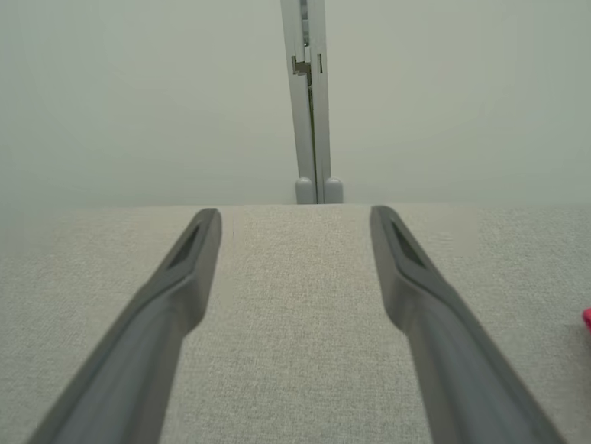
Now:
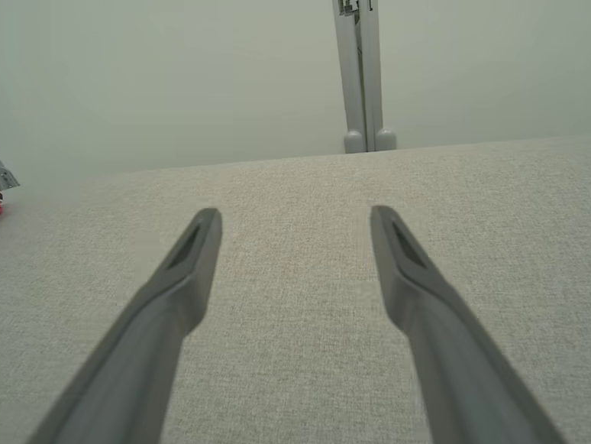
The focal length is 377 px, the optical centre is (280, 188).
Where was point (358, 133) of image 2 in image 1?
[308, 180]
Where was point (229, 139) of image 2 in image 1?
[186, 178]
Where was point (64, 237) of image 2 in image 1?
[6, 274]
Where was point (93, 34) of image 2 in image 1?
[60, 70]
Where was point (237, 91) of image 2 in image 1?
[196, 134]
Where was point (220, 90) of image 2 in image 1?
[180, 132]
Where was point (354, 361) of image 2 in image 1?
[249, 405]
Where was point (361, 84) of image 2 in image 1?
[311, 136]
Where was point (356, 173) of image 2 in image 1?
[287, 227]
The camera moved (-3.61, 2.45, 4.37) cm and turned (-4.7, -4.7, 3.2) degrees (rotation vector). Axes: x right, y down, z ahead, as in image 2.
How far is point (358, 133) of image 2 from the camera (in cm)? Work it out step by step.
Match in image 1: (308, 180)
Lens distortion: small
Corrected for the turn = (308, 180) rotated by (4.7, 4.7, -3.2) degrees = (338, 146)
Parallax in x = 338 - 358 = -20 px
Pixels from centre = 338 - 280 = 58 px
Depth = (focal length * move right - pixels from centre * move ahead) / parallax = (377 * (-3.61) - 58 * 4.37) / (-20) = (-1360.97 - 253.46) / (-20) = -1614.43 / (-20) = 80.7 cm
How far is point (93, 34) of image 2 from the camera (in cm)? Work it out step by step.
Match in image 1: (60, 70)
Lens distortion: small
Corrected for the turn = (60, 70) rotated by (4.7, 4.7, -3.2) degrees = (87, 53)
Parallax in y = 53 - 34 = 19 px
Pixels from centre = 53 - 188 = -135 px
Depth = (focal length * move down - pixels from centre * move ahead) / parallax = (377 * 2.45 - (-135) * 4.37) / 19 = (923.65 - (-589.95)) / 19 = 1513.6 / 19 = 79.7 cm
